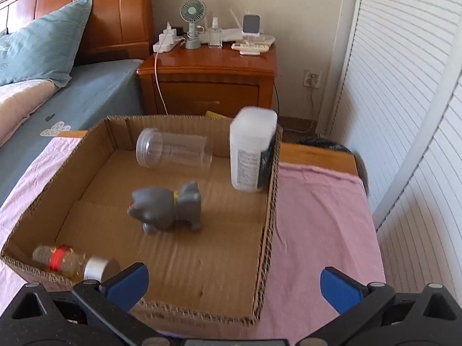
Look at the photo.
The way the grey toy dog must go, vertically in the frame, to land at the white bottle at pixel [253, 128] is up.
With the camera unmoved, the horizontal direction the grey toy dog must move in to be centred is right.
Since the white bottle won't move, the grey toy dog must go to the right in the image to meet it.
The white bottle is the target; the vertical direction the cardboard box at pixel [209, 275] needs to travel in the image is up.
